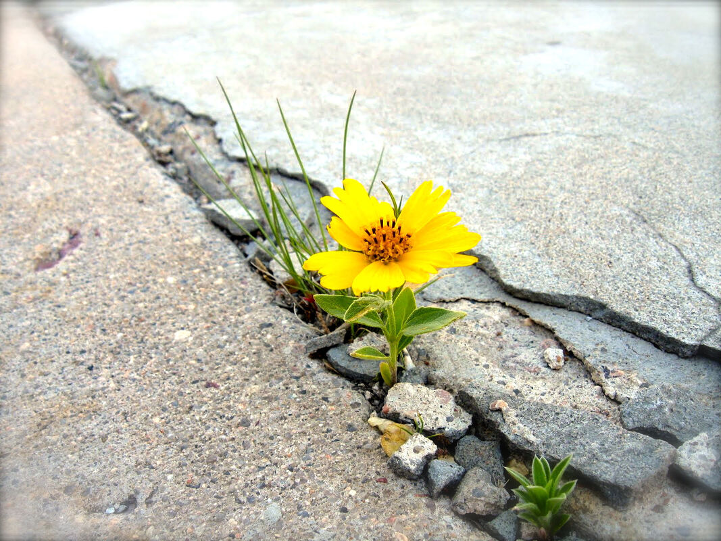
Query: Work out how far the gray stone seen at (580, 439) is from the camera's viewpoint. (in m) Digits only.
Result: 0.201
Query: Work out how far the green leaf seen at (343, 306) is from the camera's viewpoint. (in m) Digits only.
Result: 0.214
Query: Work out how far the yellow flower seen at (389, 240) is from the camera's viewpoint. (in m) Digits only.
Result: 0.198
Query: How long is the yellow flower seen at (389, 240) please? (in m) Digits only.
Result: 0.039
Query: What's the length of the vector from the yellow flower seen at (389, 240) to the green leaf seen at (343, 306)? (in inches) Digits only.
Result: 0.9
